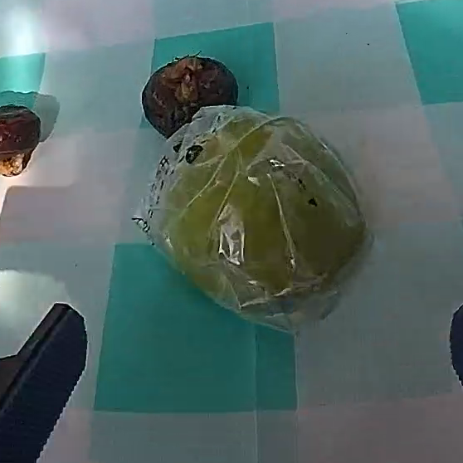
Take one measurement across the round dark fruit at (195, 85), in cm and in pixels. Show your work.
Actual span: about 3.6 cm
Edges: (143, 111), (229, 70)
Span in pixels = sqrt((229 - 143)^2 + (111 - 70)^2) = 95 px
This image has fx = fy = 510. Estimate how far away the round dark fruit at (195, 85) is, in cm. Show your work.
Distance = focal length * actual span / span in pixels = 510 * 3.6 / 95 = 19.3 cm
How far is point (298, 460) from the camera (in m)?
0.114
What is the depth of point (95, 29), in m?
0.234
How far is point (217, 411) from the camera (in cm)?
12.4
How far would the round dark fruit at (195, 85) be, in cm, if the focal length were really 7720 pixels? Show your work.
Distance = focal length * actual span / span in pixels = 7720 * 3.6 / 95 = 292.5 cm
